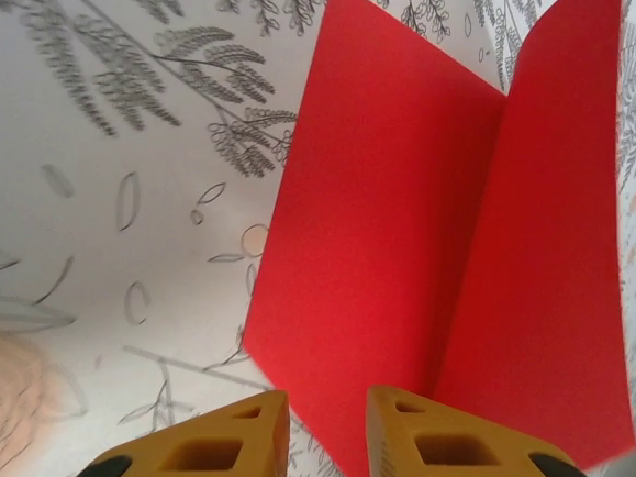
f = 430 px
Is it the spot at (481, 390) or the spot at (15, 333) that's farther from the camera?
A: the spot at (15, 333)
B: the spot at (481, 390)
B

i need the depth for the spot at (20, 292)
A: 175 mm
B: 354 mm
C: 717 mm
D: 87 mm
D

Depth estimate for the spot at (385, 229), please.
A: 270 mm
B: 501 mm
C: 79 mm
D: 146 mm
D

What's the as-the-crow-flies distance from the spot at (481, 390) to the spot at (509, 306)?
A: 31 mm
B: 64 mm
C: 15 mm
D: 133 mm
A

